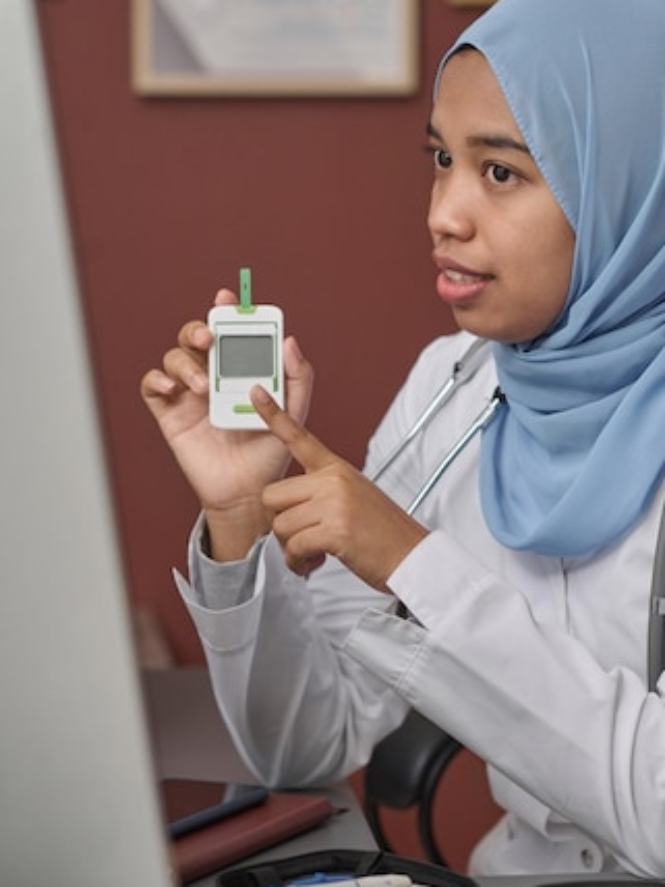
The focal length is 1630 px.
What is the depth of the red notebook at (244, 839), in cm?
120.0
